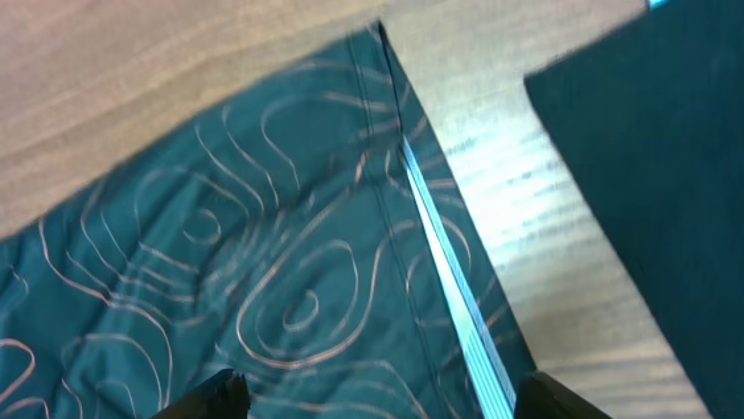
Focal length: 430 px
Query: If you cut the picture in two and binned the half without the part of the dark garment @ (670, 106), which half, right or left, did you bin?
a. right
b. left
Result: b.
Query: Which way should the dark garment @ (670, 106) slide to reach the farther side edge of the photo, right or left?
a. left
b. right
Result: a.
